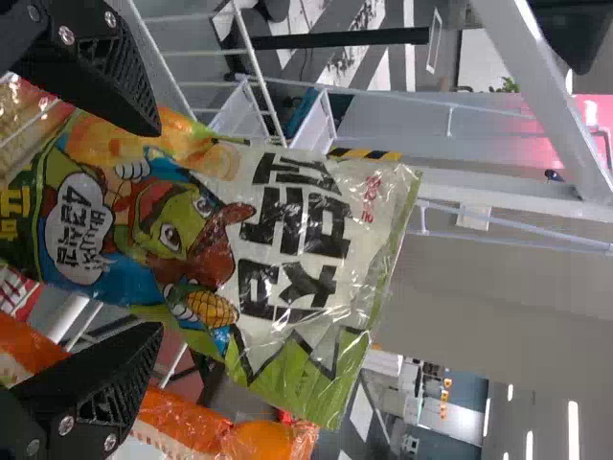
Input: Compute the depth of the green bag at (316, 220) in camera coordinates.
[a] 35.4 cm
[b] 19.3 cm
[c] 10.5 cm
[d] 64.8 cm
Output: [b]
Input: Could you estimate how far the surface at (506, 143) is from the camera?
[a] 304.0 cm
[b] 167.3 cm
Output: [b]
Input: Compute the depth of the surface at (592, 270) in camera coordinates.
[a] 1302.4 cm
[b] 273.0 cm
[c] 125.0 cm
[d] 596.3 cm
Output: [c]
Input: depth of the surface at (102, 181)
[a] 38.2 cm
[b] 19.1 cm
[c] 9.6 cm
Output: [b]
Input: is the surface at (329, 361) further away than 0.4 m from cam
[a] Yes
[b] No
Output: [b]
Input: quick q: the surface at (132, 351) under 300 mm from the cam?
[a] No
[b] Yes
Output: [b]
